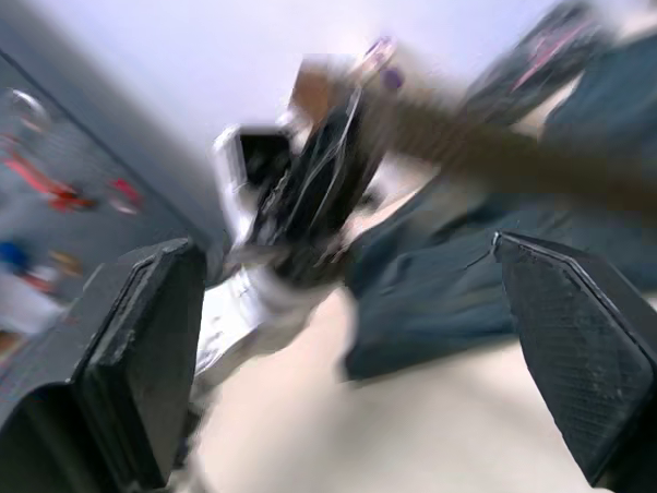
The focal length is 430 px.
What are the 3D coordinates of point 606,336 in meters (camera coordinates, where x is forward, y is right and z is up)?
(0.064, 0.042, -0.014)

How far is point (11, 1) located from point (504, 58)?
3.149 ft

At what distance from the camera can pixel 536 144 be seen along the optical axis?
0.133 meters

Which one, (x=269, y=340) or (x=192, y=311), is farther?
(x=269, y=340)

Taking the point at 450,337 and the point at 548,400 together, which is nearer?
the point at 548,400

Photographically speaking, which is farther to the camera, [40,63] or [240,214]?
[40,63]

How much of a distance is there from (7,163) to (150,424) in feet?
3.372

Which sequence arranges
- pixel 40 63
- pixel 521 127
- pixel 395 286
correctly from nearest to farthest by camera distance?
1. pixel 521 127
2. pixel 395 286
3. pixel 40 63

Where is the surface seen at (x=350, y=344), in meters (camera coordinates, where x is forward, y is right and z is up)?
(0.431, 0.022, -0.098)

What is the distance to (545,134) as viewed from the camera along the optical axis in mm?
135

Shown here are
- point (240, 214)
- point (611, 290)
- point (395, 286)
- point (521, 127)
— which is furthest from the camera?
point (395, 286)

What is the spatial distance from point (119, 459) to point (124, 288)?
0.084 feet

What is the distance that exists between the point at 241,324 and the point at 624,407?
9.48 inches

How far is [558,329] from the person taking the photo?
0.252 feet

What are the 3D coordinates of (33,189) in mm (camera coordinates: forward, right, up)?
(874, -613, 119)

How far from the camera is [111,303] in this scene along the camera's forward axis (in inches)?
2.55

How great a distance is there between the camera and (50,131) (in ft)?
2.835

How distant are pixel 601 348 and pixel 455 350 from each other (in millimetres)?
274

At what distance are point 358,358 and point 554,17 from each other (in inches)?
21.29

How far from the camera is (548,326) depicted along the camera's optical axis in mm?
81

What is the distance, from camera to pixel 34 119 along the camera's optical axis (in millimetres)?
854

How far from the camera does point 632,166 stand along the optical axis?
0.139 m

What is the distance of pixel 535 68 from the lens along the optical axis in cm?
59.1
